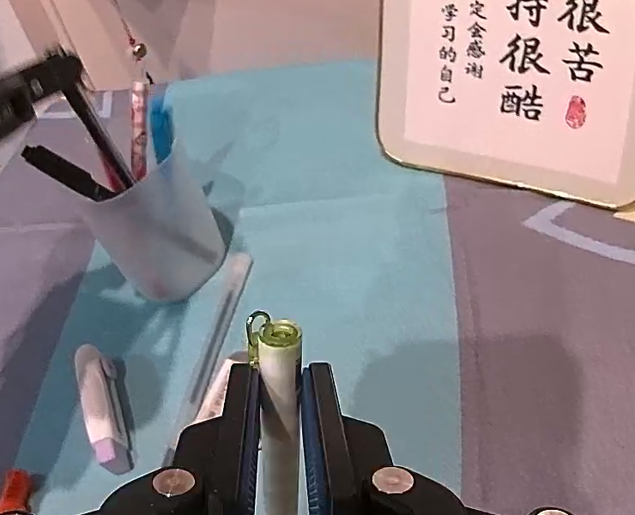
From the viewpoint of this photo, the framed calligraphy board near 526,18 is 285mm away.
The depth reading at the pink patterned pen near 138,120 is 286mm.
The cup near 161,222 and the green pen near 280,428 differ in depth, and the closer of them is the green pen.
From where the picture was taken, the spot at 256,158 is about 402mm away.
